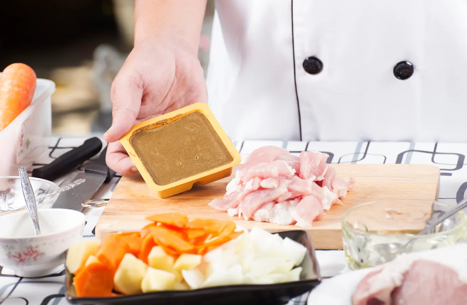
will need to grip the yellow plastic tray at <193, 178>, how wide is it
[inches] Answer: It measures about 5.0 in.
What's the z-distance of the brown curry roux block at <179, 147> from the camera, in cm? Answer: About 94.1 cm.
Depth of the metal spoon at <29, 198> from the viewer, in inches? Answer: The metal spoon at <29, 198> sits about 31.5 in away.
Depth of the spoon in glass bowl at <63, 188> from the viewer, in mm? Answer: 895 mm from the camera.
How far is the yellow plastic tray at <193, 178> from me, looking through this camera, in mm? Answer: The camera is 916 mm from the yellow plastic tray at <193, 178>.
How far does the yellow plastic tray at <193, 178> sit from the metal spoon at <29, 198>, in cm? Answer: The distance is about 19.9 cm.
